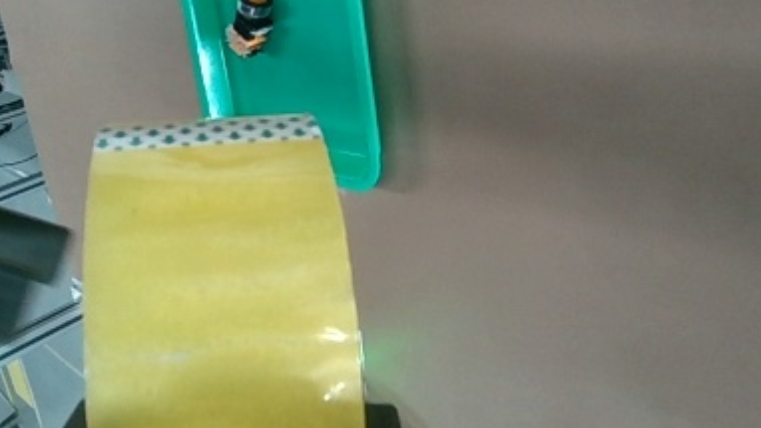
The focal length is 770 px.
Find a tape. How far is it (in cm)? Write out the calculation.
Position in the image: (224, 401)
Edges: (86, 370), (358, 350)
Size in pixels = √((358 - 86)² + (370 - 350)²) = 273 px
Real size ≈ 5.1 cm
Depth = focal length × real size / size in pixels = 770 × 5.1 / 273 = 14.4 cm
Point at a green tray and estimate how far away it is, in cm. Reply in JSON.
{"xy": [313, 70], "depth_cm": 76.7}
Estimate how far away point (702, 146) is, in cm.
51.6
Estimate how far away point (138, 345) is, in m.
0.145
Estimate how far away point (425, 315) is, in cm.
78.2
